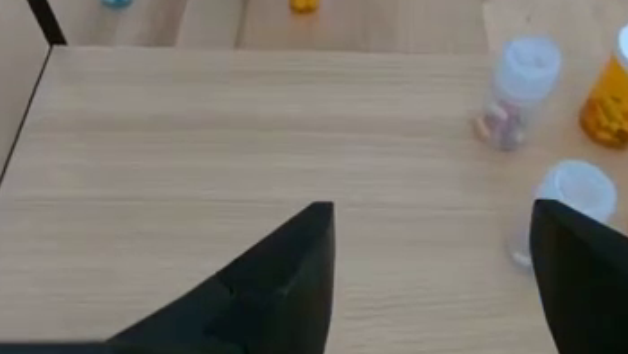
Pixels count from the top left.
Prompt: Estimate the translucent cap at pixel column 526, row 72's real width, not how big it looks in the image. Answer in meters.
Response: 0.029

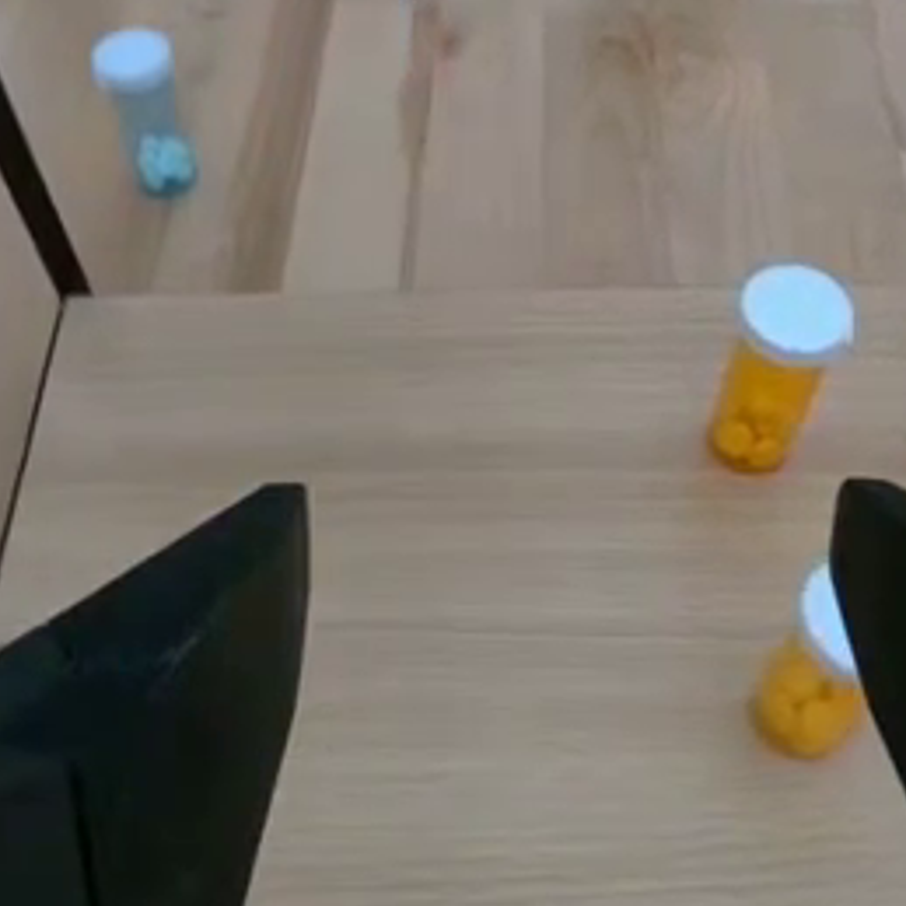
Prompt: Estimate the orange bottle at pixel column 799, row 323's real width, not how big it looks in the image. Answer in meters.
Response: 0.023

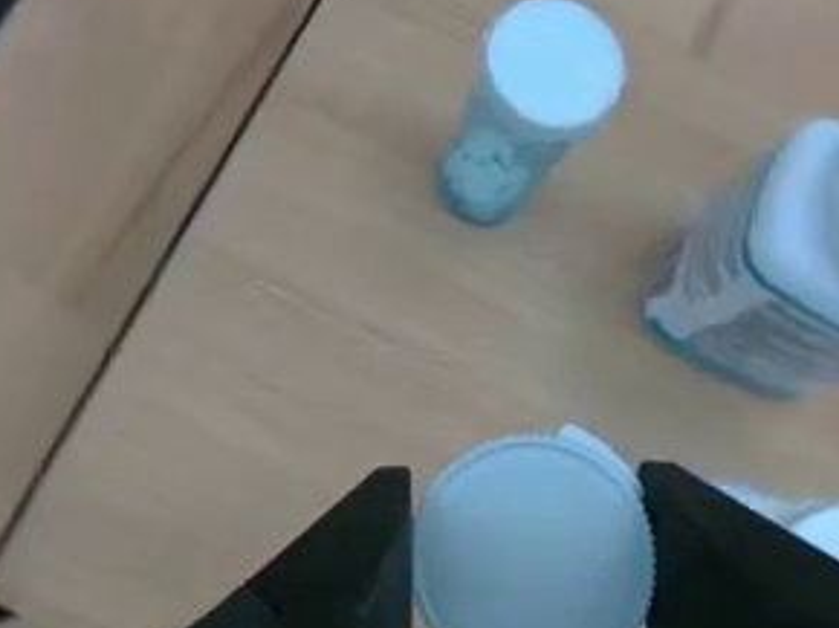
Prompt: Estimate the small pale blue bottle's real width, not how big it looks in the image. Answer in meters.
Response: 0.023

